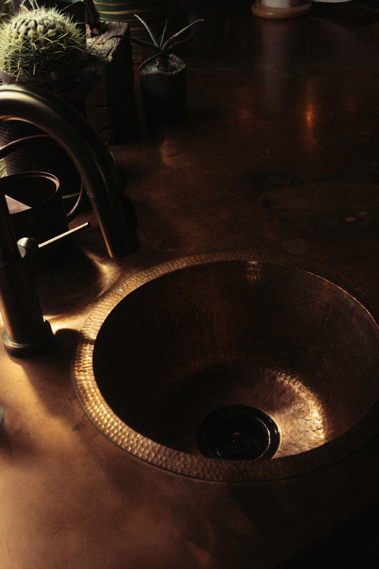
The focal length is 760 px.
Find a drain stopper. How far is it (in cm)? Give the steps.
Location: (238, 434)
Endpoints: (196, 434), (279, 434)
Apparent size = 279 - 196 = 83 px
Actual size ≈ 8.9 cm
Depth = focal length × actual size / apparent size = 760 × 8.9 / 83 = 81.5 cm
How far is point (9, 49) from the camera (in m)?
0.845
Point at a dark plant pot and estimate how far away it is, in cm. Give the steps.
Location: (163, 91)
Endpoints: (163, 122), (168, 56)
Apparent size = √((168 - 163)² + (122 - 56)²) = 66 px
Actual size ≈ 9.3 cm
Depth = focal length × actual size / apparent size = 760 × 9.3 / 66 = 107.1 cm
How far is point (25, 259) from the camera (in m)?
0.693
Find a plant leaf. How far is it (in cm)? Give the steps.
Location: (179, 34)
Endpoints: (162, 48), (202, 18)
Apparent size = √((202 - 162)² + (48 - 18)²) = 50 px
Actual size ≈ 6.9 cm
Depth = focal length × actual size / apparent size = 760 × 6.9 / 50 = 104.9 cm
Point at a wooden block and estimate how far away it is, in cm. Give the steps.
Location: (111, 84)
Endpoints: (111, 21), (112, 143)
Apparent size = √((112 - 111)² + (143 - 21)²) = 122 px
Actual size ≈ 16.6 cm
Depth = focal length × actual size / apparent size = 760 × 16.6 / 122 = 103.4 cm
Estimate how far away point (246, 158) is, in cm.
99.2
